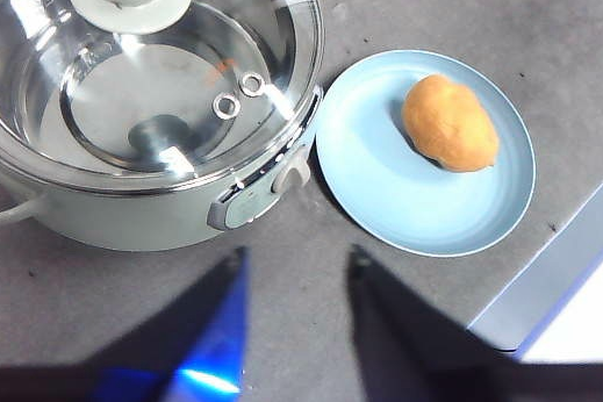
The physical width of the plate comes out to 7.9 inches.
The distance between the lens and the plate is 18.1 inches.
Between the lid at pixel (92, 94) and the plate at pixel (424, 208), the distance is 11.4 inches.
